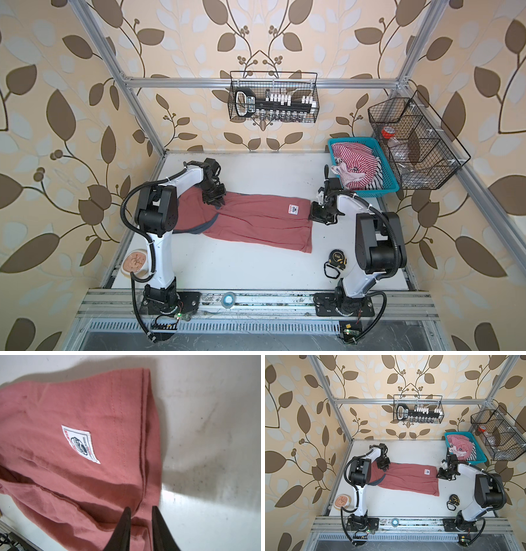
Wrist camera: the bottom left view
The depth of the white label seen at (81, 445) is 0.122 m.
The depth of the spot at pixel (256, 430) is 0.065 m.
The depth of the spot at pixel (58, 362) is 0.113 m.
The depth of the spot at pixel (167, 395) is 0.082 m.
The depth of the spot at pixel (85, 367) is 0.101 m.
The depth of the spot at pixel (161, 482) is 0.106 m.
